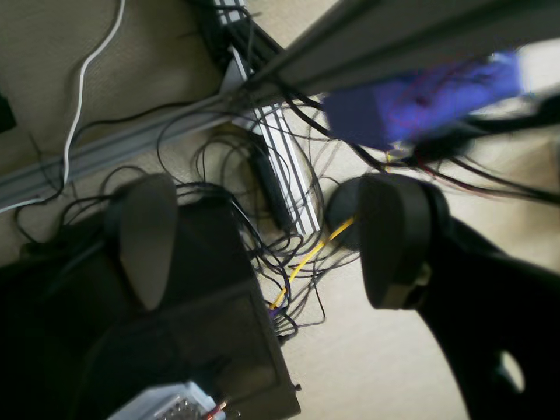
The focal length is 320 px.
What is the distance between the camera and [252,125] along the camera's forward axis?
768 mm

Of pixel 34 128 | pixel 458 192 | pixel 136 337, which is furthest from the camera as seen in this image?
pixel 458 192

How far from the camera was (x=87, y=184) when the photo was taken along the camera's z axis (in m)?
0.760

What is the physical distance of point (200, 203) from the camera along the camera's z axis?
781mm

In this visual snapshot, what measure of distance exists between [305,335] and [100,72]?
3.083 ft

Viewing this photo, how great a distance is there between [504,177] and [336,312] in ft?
2.422

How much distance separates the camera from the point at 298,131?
856 millimetres

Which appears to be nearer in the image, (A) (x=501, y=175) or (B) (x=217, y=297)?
(B) (x=217, y=297)

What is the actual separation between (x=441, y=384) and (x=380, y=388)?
0.818 feet

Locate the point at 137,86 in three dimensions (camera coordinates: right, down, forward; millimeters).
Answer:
(-331, -287, 734)

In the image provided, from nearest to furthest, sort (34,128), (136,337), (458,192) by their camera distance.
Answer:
1. (136,337)
2. (34,128)
3. (458,192)

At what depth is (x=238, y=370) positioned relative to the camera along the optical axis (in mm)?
409

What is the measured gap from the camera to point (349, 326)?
106.7 centimetres

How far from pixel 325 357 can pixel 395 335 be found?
0.258 m

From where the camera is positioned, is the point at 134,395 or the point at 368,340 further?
the point at 368,340

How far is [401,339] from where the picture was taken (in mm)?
1116

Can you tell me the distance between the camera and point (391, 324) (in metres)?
1.094

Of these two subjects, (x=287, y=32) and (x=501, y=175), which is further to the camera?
(x=501, y=175)

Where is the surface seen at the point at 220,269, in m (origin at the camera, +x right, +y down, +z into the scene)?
(-0.079, 0.078, 0.416)

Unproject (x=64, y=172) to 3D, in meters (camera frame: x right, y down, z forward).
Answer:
(-0.494, -0.086, 0.716)

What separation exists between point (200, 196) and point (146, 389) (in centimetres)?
52.9

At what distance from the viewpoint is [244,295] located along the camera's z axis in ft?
1.259

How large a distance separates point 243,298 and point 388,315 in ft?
2.791
